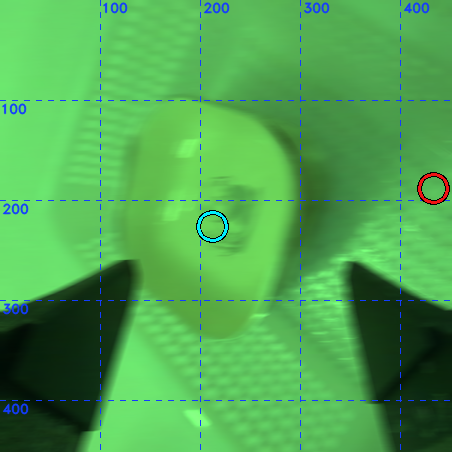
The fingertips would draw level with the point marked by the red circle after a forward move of 10 centimetres.
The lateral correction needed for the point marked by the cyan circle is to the left.
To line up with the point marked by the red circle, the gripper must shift right.
